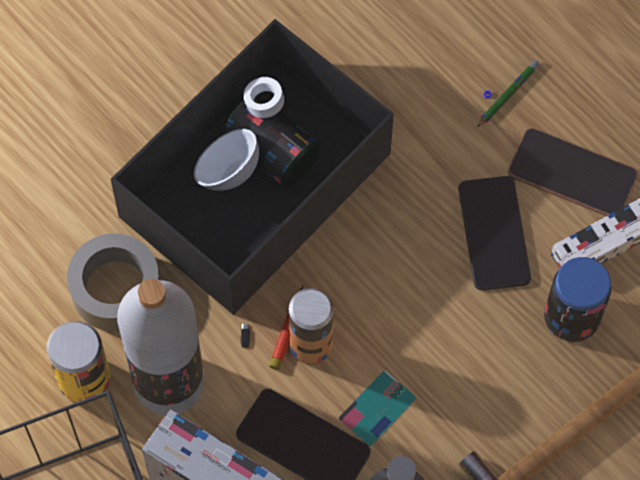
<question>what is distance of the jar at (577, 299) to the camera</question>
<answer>About 8.1 feet.</answer>
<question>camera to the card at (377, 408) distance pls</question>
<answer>About 8.4 feet.</answer>
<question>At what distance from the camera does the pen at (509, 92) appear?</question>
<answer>About 8.9 feet.</answer>
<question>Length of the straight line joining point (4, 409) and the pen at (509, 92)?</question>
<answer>About 2.5 feet.</answer>
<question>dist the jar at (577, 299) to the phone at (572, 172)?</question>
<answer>About 0.8 feet.</answer>
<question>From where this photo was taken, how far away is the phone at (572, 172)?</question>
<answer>About 8.8 feet.</answer>
